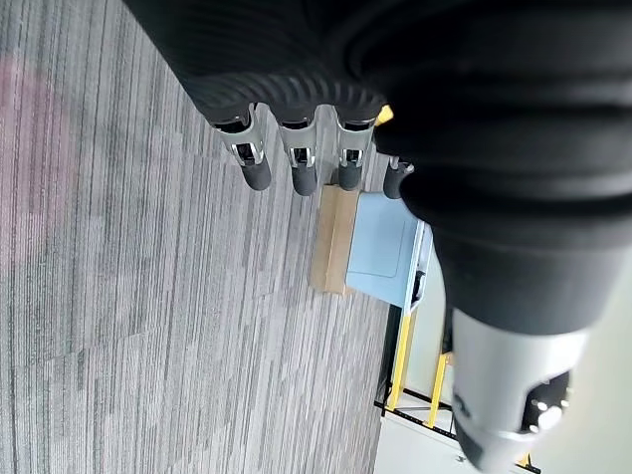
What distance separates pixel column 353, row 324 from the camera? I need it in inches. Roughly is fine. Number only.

63

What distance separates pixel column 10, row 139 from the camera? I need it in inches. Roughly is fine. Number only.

17

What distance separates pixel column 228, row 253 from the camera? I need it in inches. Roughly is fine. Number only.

31

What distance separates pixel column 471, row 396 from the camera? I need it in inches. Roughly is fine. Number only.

3

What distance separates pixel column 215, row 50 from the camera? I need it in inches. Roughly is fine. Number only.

3

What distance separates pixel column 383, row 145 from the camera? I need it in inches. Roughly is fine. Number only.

3

